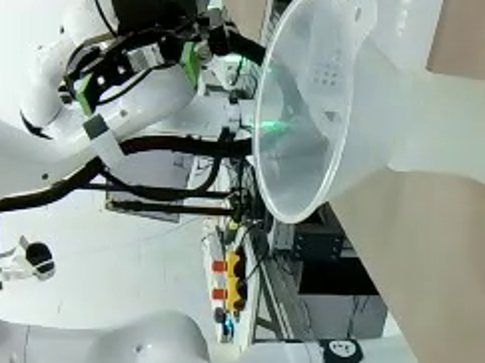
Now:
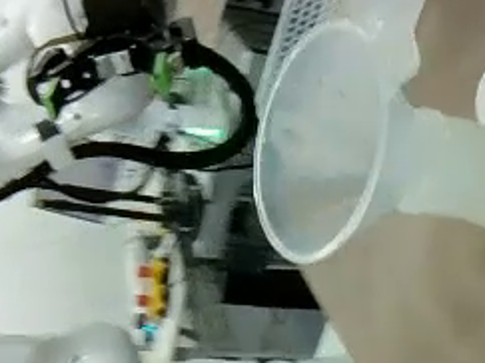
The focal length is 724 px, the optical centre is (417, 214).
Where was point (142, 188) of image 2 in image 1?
[211, 184]
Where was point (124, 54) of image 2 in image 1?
[155, 47]
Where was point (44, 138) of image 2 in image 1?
[93, 136]
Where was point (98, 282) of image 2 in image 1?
[178, 280]
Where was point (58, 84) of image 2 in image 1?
[92, 80]
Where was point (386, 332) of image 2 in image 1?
[432, 304]
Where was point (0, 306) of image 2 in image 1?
[82, 309]
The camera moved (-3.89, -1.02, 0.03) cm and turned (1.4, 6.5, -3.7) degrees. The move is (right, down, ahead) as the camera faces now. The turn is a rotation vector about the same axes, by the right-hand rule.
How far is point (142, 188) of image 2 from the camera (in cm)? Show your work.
Match in image 1: (211, 184)
Lens distortion: too large to triangulate
Estimated depth ≈ 220.8 cm
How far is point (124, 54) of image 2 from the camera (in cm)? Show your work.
Match in image 1: (155, 47)
Lens distortion: too large to triangulate
Estimated depth ≈ 56.2 cm
